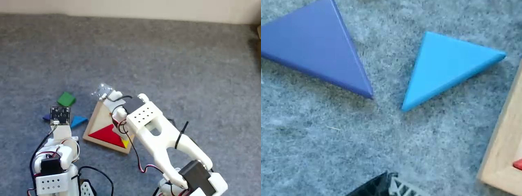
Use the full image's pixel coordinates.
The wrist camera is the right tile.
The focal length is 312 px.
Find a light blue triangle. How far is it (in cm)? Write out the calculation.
Position in the image: (441, 67)
Opposite edges: (427, 31), (455, 84)
Size in pixels = √((455 - 427)² + (84 - 31)²) = 60 px
Actual size ≈ 2.4 cm
Depth = focal length · actual size / size in pixels = 312 · 2.4 / 60 = 12.5 cm
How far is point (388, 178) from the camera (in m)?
0.127
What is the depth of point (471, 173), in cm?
13.1
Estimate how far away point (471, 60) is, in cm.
12.5
